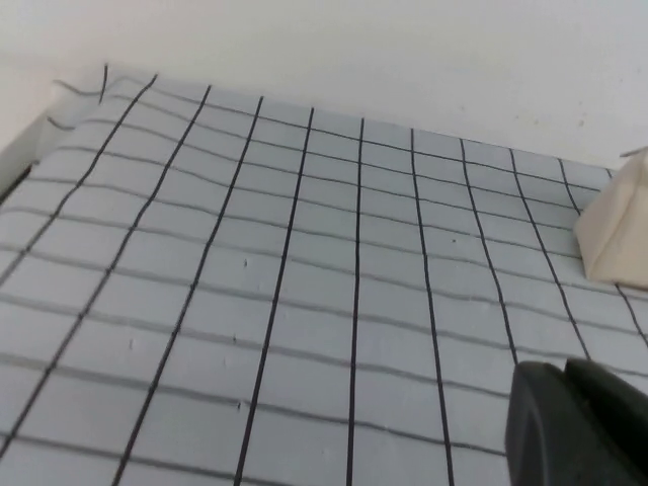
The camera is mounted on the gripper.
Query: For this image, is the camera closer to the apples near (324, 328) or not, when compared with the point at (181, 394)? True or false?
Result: Not in view
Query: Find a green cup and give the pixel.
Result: No green cup in view
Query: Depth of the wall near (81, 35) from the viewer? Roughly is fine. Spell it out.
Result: Five hundred seventy-nine millimetres
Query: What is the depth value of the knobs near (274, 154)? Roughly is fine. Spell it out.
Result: No knobs visible
